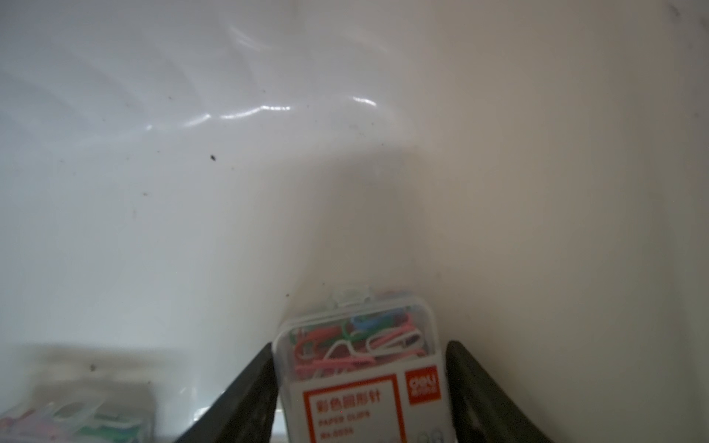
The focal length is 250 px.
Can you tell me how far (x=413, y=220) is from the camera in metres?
0.101

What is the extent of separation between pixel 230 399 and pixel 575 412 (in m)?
0.133

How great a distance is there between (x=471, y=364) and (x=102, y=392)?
138 mm

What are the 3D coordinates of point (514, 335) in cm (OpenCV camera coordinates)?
(6.3, 4.5, 10.2)

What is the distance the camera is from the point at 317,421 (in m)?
0.075

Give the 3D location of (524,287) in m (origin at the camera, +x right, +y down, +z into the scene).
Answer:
(0.068, 0.027, 0.103)

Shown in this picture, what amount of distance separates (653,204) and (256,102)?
16.7 cm

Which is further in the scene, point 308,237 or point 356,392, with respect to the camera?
point 308,237

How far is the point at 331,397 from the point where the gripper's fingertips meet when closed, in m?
0.022

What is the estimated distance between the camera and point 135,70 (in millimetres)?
85

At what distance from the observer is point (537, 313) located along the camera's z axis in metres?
0.103

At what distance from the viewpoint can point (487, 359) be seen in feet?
0.333

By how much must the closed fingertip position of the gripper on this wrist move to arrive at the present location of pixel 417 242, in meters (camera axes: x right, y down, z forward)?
(0.023, -0.041, 0.006)

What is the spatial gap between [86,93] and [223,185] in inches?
1.92

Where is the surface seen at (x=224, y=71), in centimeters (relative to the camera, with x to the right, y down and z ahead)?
(-4.8, -4.7, 8.7)

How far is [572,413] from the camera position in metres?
0.103

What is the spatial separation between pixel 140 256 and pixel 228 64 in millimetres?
75

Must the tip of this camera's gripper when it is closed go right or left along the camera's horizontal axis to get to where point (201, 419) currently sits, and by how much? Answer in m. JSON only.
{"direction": "left", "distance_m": 0.041}

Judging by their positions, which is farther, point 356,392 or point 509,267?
point 509,267

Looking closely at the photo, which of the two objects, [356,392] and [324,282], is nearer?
[356,392]

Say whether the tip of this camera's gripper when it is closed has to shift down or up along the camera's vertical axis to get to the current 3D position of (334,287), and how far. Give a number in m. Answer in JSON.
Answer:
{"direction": "up", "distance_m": 0.025}

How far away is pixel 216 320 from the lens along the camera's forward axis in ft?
0.317

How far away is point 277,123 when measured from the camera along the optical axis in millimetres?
90

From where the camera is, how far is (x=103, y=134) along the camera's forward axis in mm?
87

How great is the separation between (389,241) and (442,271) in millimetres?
25
